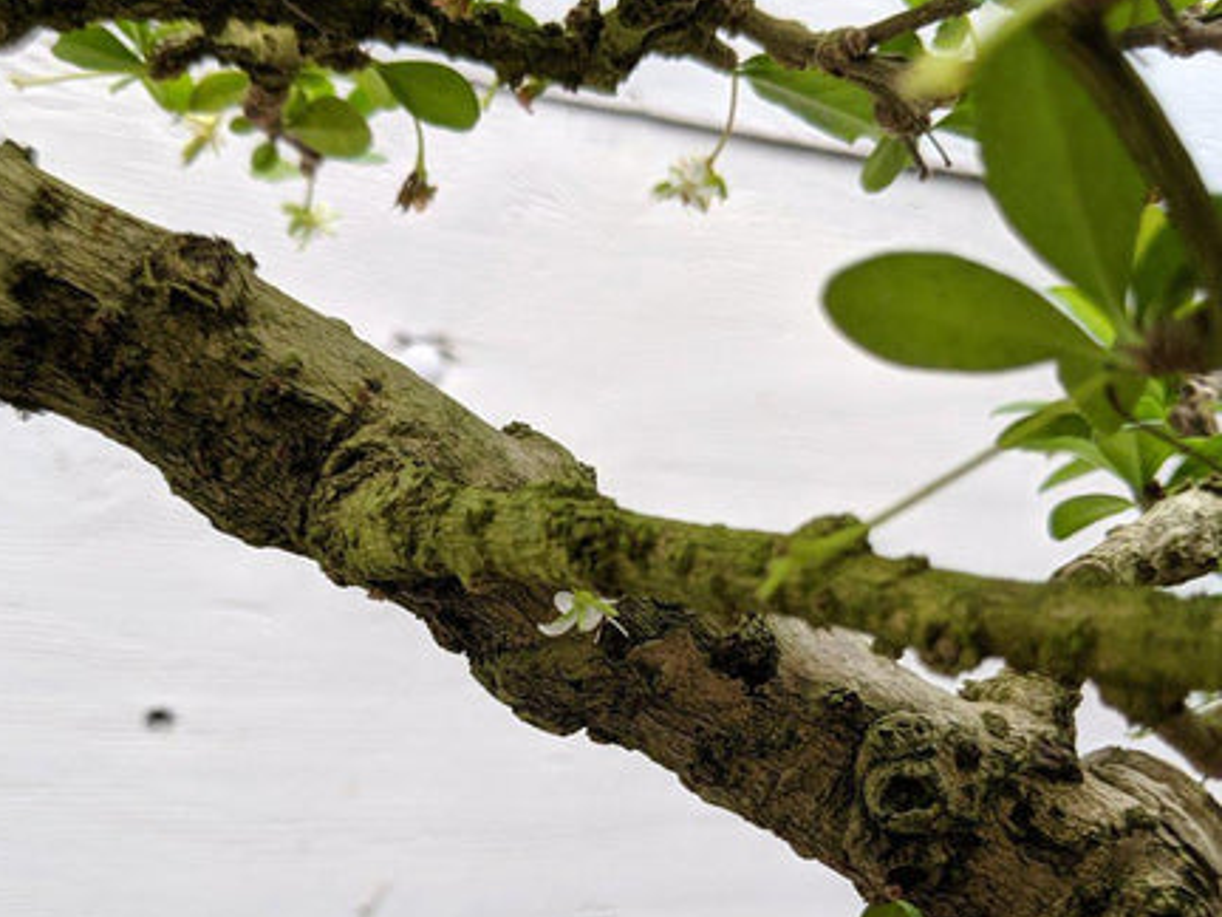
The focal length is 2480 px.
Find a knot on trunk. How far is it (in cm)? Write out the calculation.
Location: (915, 796)
Opposite edges: (898, 887), (929, 717)
Size in pixels = √((929 - 898)² + (887 - 717)²) = 173 px
Actual size ≈ 2.4 cm
Depth = focal length × actual size / size in pixels = 2480 × 2.4 / 173 = 34.4 cm
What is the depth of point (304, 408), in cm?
33.0
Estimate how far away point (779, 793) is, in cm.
35.9
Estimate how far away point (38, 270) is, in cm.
31.8
